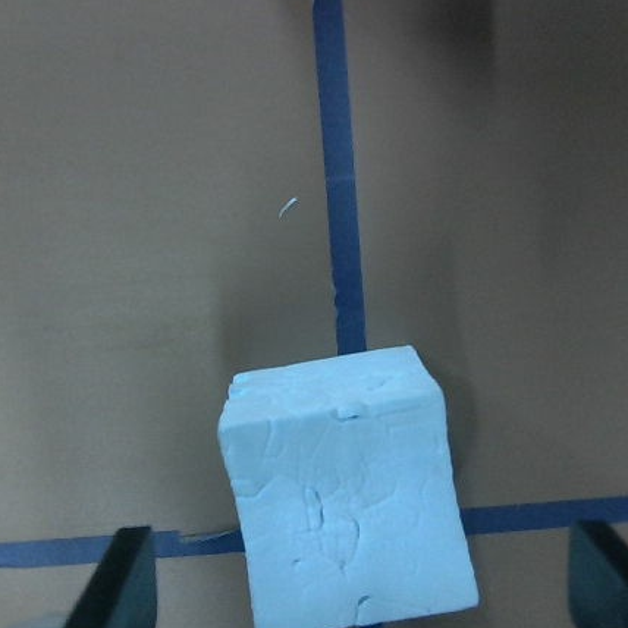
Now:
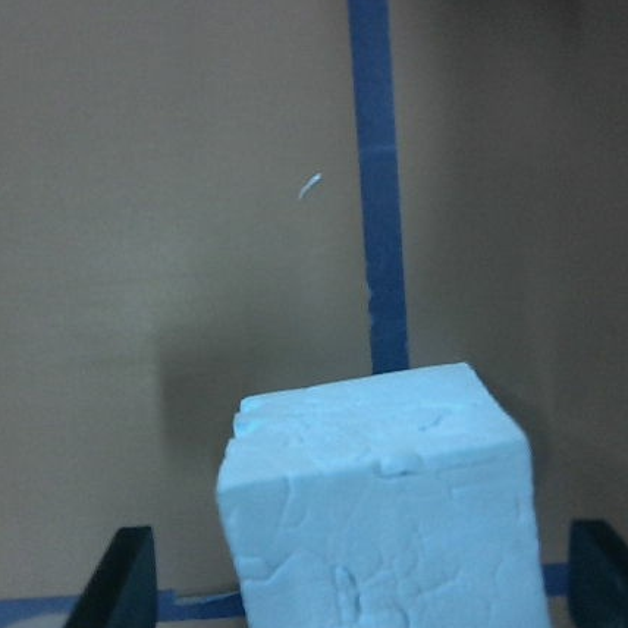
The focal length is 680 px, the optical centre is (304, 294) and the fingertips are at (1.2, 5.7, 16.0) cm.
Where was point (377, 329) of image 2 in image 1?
[341, 319]
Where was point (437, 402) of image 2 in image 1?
[384, 372]
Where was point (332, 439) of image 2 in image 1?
[303, 397]
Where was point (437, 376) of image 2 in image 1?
[387, 355]
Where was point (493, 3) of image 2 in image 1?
[427, 68]
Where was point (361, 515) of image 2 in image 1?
[324, 449]
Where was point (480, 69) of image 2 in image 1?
[417, 117]
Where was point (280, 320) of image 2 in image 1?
[266, 313]
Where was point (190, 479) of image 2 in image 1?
[195, 440]
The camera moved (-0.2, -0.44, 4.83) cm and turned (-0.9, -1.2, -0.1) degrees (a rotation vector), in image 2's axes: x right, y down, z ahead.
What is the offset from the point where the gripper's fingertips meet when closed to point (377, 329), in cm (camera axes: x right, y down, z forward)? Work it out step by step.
In image 1: (341, 319)
Lens distortion: small
Corrected for the turn = (341, 319) rotated by (0.9, 1.2, 0.1) degrees = (355, 308)
Disparity in x = 355 − 377 = -22 px
Pixels from centre = 355 − 304 = 51 px
Depth = (focal length × move right − pixels from centre × move ahead) ÷ disparity = (680 × (-0.2) − 51 × 4.83) ÷ (-22) = (-136 − 246.33) ÷ (-22) = -382.33 ÷ (-22) = 17.4 cm
Right of the camera = (x − centre x) × depth ÷ focal length = (377 − 304) × 17.4 ÷ 680 = 1.9 cm
Down from the camera = (y − centre y) × depth ÷ focal length = (329 − 294) × 17.4 ÷ 680 = 0.9 cm
Offset = (right, down, depth) − fingertips = (1.9, 0.9, 17.4) − (1.2, 5.7, 16.0) = (0.7, -4.8, 1.4) cm
Is that point where the fingertips would close? no
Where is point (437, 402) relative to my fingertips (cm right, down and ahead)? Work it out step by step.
In image 1: (384, 372)
Lens distortion: small
Corrected for the turn = (384, 372) rotated by (0.9, 1.2, 0.1) degrees = (398, 362)
Disparity in y = 362 − 402 = -40 px
Pixels from centre = 362 − 294 = 68 px
Depth = (focal length × move down − pixels from centre × move ahead) ÷ disparity = (680 × (-0.44) − 68 × 4.83) ÷ (-40) = (-299.2 − 328.44) ÷ (-40) = -627.64 ÷ (-40) = 15.7 cm
Right of the camera = (x − centre x) × depth ÷ focal length = (437 − 304) × 15.7 ÷ 680 = 3.1 cm
Down from the camera = (y − centre y) × depth ÷ focal length = (402 − 294) × 15.7 ÷ 680 = 2.5 cm
Offset = (right, down, depth) − fingertips = (3.1, 2.5, 15.7) − (1.2, 5.7, 16.0) = (1.9, -3.2, -0.3) cm
Is that point where the fingertips would close? no
